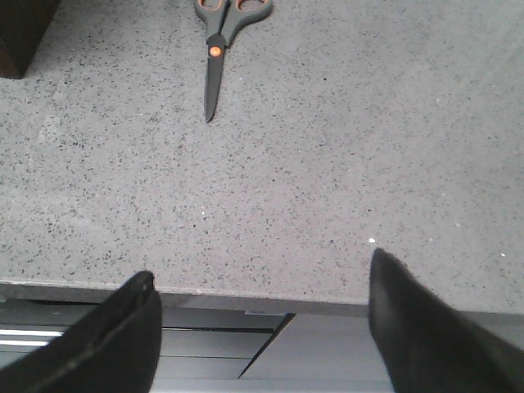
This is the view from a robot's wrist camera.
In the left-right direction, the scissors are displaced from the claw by 4.1 cm to the left.
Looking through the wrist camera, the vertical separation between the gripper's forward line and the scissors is 8.5 cm up.
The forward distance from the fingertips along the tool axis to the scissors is 34.5 cm.
